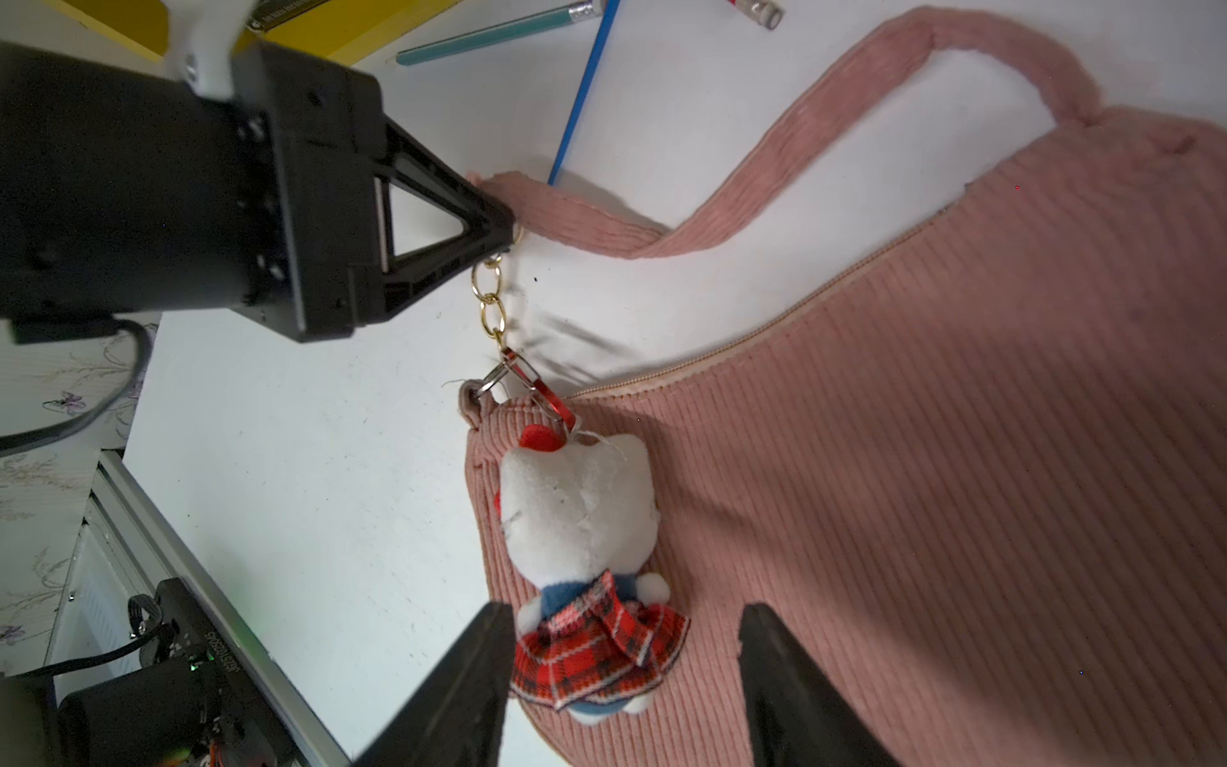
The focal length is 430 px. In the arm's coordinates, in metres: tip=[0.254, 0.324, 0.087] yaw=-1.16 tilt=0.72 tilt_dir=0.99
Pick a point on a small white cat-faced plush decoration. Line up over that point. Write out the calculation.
Small white cat-faced plush decoration: pixel (602, 635)
Where the gripper would land: (703, 552)
Error right in the image: about -0.021 m
Error up in the image: about -0.016 m
Image right, in the arm's axes = (cos(yaw), sin(yaw)) = (cos(-1.16), sin(-1.16)) = (0.399, -0.917)
Image up, in the arm's axes = (-sin(yaw), cos(yaw)) = (0.917, 0.399)
Move = error right * image right + error up * image up = -0.021 * (0.399, -0.917) + (-0.016) * (0.917, 0.399) = (-0.023, 0.013) m
Goal = tip + move = (0.254, 0.324) + (-0.023, 0.013) = (0.231, 0.337) m
Length of the move = sqrt((-0.023)^2 + 0.013^2) = 0.026 m
Lined up before the move (within 0.02 m)? 0.026 >= 0.02, so no
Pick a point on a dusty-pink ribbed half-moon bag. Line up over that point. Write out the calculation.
Dusty-pink ribbed half-moon bag: pixel (939, 470)
Where the gripper would land: (703, 552)
Error right in the image: about 0.072 m
Error up in the image: about 0.031 m
Image right, in the arm's axes = (cos(yaw), sin(yaw)) = (cos(-1.16), sin(-1.16)) = (0.399, -0.917)
Image up, in the arm's axes = (-sin(yaw), cos(yaw)) = (0.917, 0.399)
Move = error right * image right + error up * image up = 0.072 * (0.399, -0.917) + 0.031 * (0.917, 0.399) = (0.057, -0.054) m
Goal = tip + move = (0.254, 0.324) + (0.057, -0.054) = (0.311, 0.270) m
Length of the move = sqrt(0.057^2 + (-0.054)^2) = 0.079 m
Lined up before the move (within 0.02 m)? 0.079 >= 0.02, so no
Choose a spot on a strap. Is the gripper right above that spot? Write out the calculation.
Strap: pixel (871, 70)
Where the gripper would land: (703, 552)
Error right in the image: about 0.062 m
Error up in the image: about 0.163 m
Image right, in the arm's axes = (cos(yaw), sin(yaw)) = (cos(-1.16), sin(-1.16)) = (0.399, -0.917)
Image up, in the arm's axes = (-sin(yaw), cos(yaw)) = (0.917, 0.399)
Move = error right * image right + error up * image up = 0.062 * (0.399, -0.917) + 0.163 * (0.917, 0.399) = (0.174, 0.008) m
Goal = tip + move = (0.254, 0.324) + (0.174, 0.008) = (0.428, 0.332) m
Length of the move = sqrt(0.174^2 + 0.008^2) = 0.174 m
Lined up (within 0.02 m)? 0.174 >= 0.02, so no
